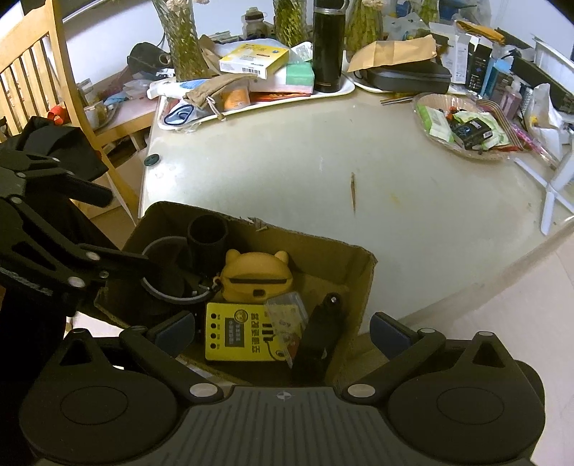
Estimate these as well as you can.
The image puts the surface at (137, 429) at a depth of 3.8cm.
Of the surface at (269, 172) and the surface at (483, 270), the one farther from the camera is the surface at (269, 172).
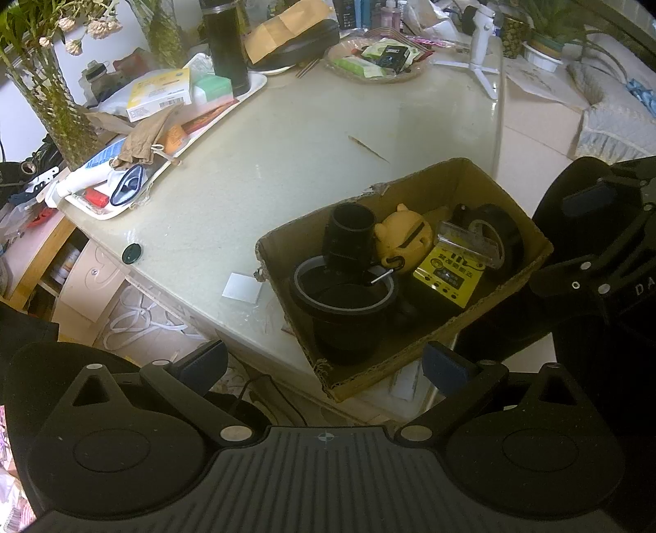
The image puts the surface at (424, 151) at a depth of 40.1cm.
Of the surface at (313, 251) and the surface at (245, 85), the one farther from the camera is the surface at (245, 85).
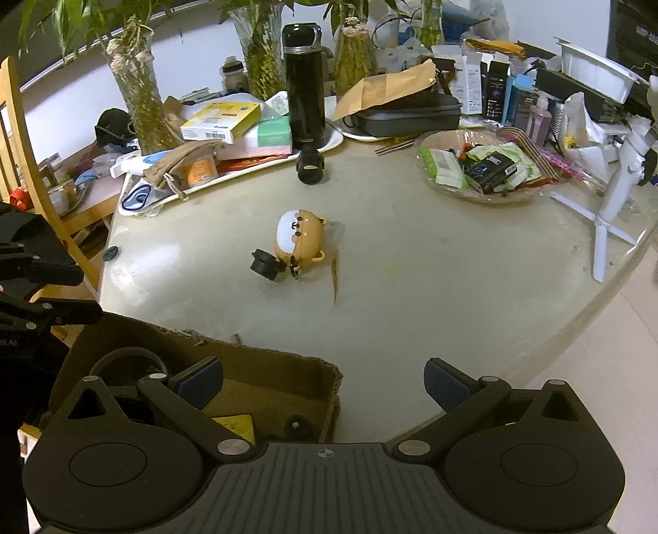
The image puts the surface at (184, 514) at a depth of 3.5cm.
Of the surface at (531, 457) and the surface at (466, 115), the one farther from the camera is the surface at (466, 115).
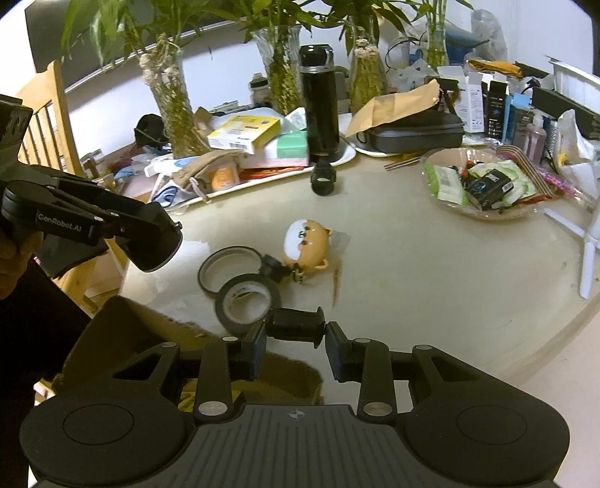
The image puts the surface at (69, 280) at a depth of 45.9cm.
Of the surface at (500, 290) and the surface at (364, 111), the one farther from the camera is the surface at (364, 111).
